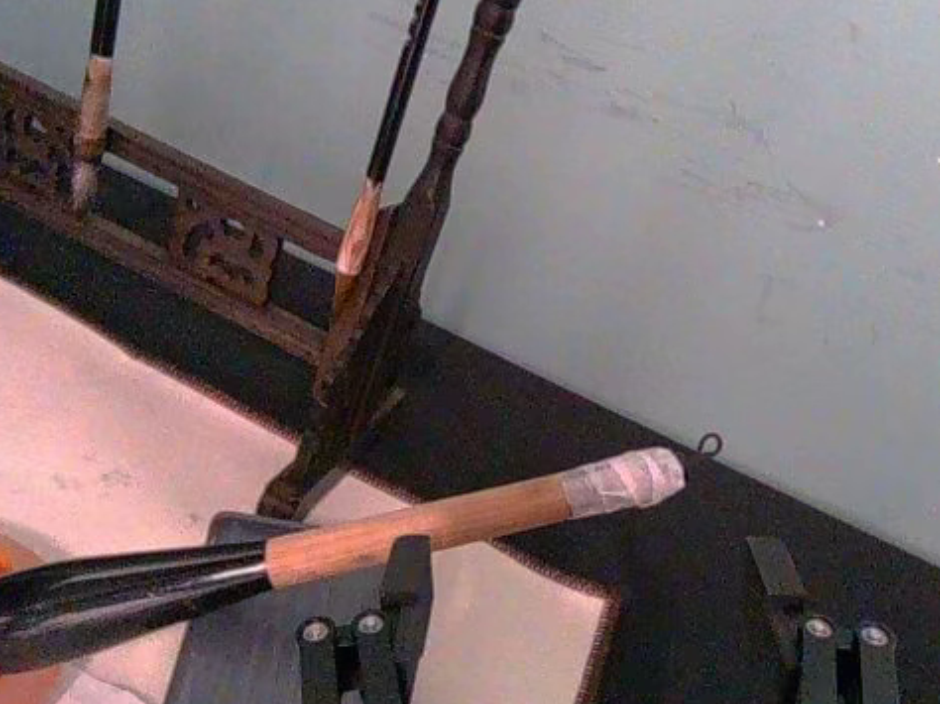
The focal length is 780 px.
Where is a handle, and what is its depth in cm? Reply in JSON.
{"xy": [633, 480], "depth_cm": 21.6}
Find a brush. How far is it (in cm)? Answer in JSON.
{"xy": [44, 615], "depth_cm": 19.0}
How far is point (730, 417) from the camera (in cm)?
46.5
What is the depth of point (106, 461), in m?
0.302
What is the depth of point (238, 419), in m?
0.349
